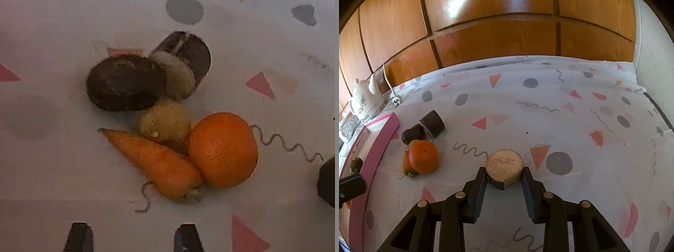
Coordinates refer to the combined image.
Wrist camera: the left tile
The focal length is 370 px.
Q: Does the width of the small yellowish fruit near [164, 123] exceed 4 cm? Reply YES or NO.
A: NO.
